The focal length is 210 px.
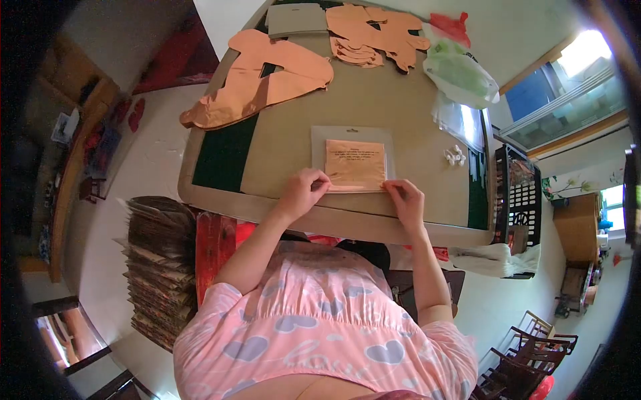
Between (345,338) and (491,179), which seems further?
(491,179)

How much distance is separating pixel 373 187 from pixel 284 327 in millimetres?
346

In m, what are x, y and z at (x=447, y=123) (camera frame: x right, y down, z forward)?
(0.365, -0.225, 0.507)

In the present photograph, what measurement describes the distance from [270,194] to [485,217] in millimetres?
621

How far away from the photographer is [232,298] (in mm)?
281

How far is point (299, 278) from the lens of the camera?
357 mm

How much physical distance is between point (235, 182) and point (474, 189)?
654mm

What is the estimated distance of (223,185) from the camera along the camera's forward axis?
42.8 centimetres

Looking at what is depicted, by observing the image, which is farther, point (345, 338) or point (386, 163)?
point (386, 163)

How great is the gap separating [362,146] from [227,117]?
342mm

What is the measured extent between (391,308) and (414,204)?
20.9 centimetres

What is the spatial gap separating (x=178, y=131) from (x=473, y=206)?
1.64 meters

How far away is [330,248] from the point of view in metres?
0.58

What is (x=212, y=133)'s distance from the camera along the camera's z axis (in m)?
0.44

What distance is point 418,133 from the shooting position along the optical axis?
19.30 inches

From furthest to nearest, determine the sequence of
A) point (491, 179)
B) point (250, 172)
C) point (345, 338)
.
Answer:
point (491, 179), point (250, 172), point (345, 338)

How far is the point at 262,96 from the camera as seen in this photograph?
0.46 meters

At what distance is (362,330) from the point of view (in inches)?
9.30

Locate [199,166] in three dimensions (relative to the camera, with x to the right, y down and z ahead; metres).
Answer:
(-0.307, -0.077, 0.428)

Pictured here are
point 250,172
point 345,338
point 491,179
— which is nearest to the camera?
point 345,338

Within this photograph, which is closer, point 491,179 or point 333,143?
point 333,143

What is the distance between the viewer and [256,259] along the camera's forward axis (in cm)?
35.7

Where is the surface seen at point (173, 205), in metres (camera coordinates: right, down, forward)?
(-0.361, 0.017, 0.390)
